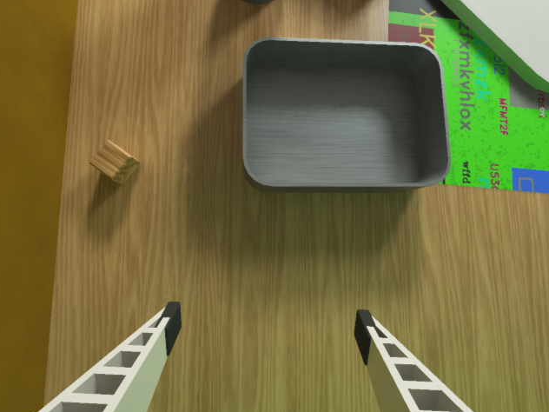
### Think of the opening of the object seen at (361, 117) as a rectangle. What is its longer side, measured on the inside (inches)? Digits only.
6.9

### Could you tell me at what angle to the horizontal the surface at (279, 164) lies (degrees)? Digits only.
0

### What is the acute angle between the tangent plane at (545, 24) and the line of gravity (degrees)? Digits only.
90

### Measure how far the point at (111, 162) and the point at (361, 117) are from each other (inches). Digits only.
9.5

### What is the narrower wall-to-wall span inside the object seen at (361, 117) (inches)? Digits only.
5.0

